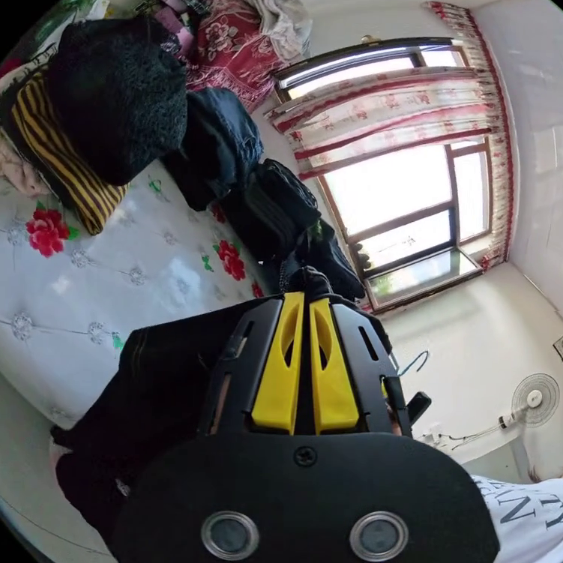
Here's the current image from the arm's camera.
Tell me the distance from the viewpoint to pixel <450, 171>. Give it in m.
1.89 m
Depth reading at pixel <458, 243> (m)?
2.44 m
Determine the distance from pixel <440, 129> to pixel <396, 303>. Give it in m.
2.22 m
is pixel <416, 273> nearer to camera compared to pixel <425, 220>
no
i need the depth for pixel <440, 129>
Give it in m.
1.39 m
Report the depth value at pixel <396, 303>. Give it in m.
2.59 m
